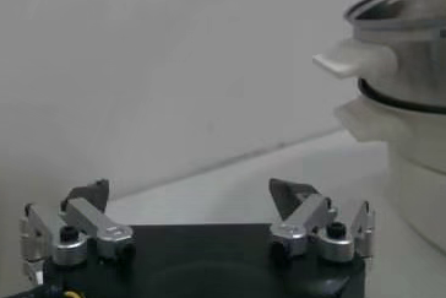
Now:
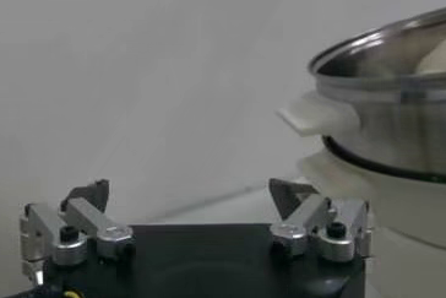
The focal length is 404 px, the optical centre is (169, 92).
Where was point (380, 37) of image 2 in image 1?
out of view
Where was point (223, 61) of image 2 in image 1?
[257, 19]
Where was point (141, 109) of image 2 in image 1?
[176, 68]
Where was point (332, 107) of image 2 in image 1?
[370, 50]
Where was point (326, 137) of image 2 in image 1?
[361, 83]
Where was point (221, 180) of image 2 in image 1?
[255, 136]
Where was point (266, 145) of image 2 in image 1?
[300, 101]
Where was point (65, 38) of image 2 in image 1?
[102, 0]
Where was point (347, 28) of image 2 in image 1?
out of view
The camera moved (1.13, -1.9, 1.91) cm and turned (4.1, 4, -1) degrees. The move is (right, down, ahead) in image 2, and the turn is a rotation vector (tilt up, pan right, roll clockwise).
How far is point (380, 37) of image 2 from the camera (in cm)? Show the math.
In image 1: out of view, so can't triangulate
Depth ≈ 45.0 cm
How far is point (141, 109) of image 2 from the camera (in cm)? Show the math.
In image 1: (176, 68)
Lens distortion: small
With the camera's turn undone = (176, 68) rotated by (-4.1, -4, 1) degrees = (148, 97)
Shift in y = 97 − 109 = -12 px
Pixels from centre = 97 − 92 = 5 px
Depth = (focal length × move down − pixels from centre × move ahead) / shift = (404 × (-1.9) − 5 × 1.91) / (-12) = (-767.6 − 9.55) / (-12) = -777.15 / (-12) = 64.8 cm
